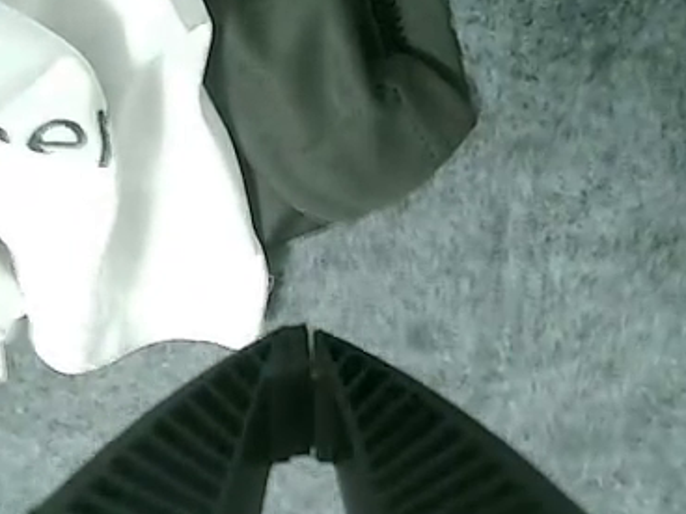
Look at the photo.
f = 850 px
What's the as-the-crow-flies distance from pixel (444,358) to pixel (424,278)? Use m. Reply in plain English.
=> The direct distance between pixel (444,358) and pixel (424,278) works out to 0.020 metres.
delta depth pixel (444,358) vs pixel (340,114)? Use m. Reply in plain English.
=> Pixel (444,358) is farther from the camera than pixel (340,114) by 0.031 metres.
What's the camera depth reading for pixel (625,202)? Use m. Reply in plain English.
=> From the viewpoint of this photo, pixel (625,202) is 0.181 metres away.
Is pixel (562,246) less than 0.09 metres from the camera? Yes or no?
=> No.
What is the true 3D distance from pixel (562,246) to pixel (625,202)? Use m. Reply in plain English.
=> The distance from pixel (562,246) to pixel (625,202) is 0.016 metres.
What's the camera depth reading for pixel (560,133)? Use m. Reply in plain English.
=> The z-distance from the camera to pixel (560,133) is 0.177 metres.
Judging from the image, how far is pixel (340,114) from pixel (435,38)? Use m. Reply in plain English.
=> In the real scene, pixel (340,114) and pixel (435,38) are separated by 0.025 metres, point to point.
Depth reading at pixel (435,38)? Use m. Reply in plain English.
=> The depth of pixel (435,38) is 0.168 metres.
